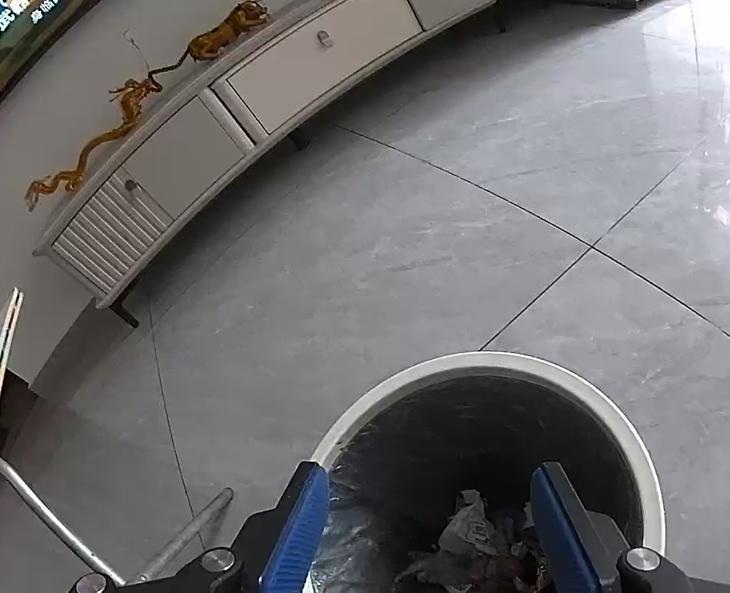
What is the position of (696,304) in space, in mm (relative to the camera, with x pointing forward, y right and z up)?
(487, 436, 4)

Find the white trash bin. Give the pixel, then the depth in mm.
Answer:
[647, 479], 198 mm

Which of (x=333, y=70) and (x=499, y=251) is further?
(x=333, y=70)

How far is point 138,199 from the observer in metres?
1.086

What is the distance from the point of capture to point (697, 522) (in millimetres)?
339

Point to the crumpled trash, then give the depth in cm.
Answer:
(482, 552), 34.4 cm

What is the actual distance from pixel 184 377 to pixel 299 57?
864 millimetres

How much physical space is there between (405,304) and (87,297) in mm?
1250

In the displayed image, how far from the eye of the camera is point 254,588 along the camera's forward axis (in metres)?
0.067

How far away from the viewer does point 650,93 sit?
2.599 feet

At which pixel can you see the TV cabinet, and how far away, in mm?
(320,59), 1137 mm

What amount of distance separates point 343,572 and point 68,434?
1259 millimetres

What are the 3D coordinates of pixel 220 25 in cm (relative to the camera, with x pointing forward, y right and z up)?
(109.7, -43.9, 79.0)

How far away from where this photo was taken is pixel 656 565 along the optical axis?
0.059 metres

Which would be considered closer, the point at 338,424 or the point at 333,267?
the point at 338,424

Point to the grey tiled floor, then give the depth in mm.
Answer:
(585,177), 724 mm

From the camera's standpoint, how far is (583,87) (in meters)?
0.906

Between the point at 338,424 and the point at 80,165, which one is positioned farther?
the point at 80,165

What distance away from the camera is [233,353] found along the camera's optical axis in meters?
0.899

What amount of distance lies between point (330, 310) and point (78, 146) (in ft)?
3.281

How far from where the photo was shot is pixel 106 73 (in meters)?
1.069
